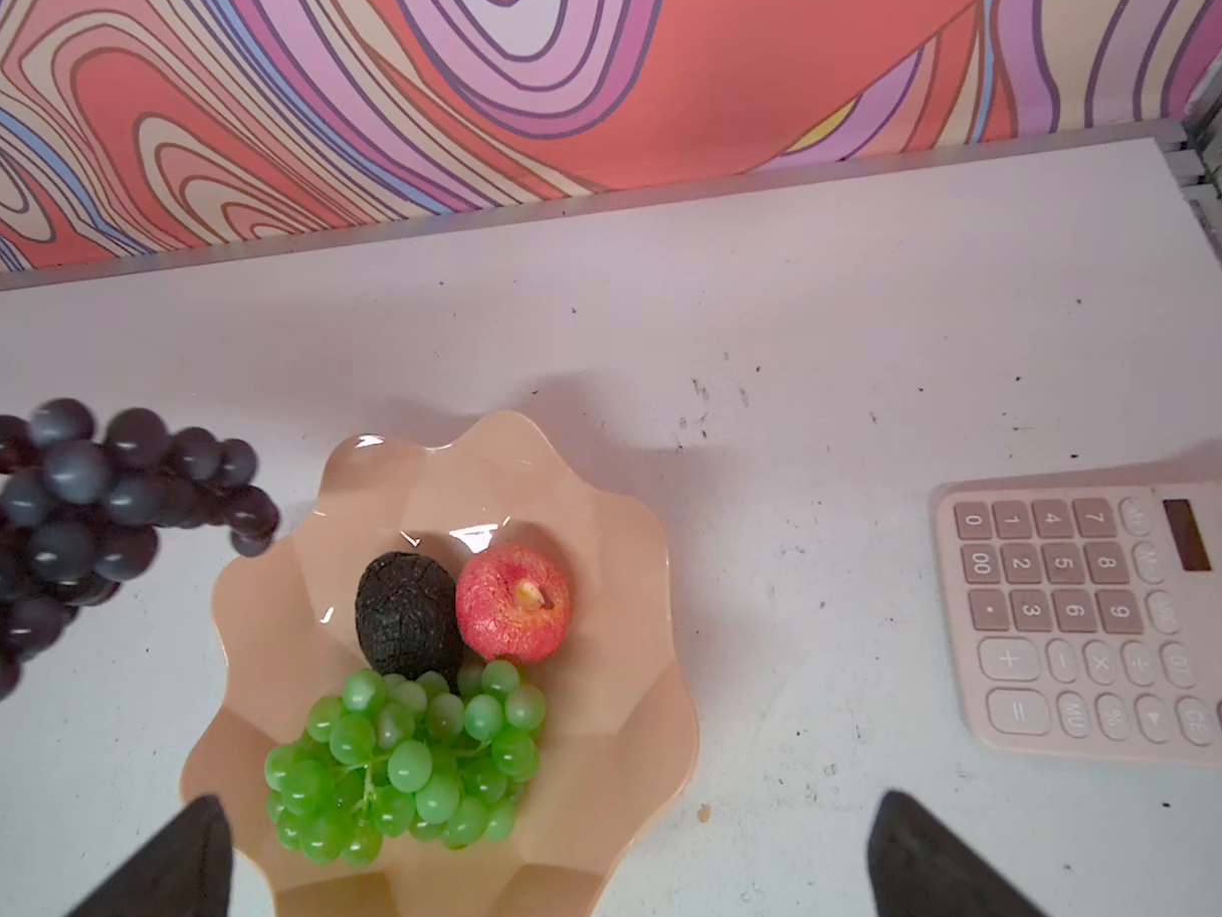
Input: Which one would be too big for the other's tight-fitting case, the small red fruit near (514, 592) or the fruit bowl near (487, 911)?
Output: The fruit bowl
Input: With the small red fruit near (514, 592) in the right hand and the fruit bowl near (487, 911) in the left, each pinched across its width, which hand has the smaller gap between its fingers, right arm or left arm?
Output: Right arm
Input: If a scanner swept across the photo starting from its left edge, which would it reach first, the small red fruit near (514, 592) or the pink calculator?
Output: The small red fruit
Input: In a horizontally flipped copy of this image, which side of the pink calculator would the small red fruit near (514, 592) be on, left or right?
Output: Right
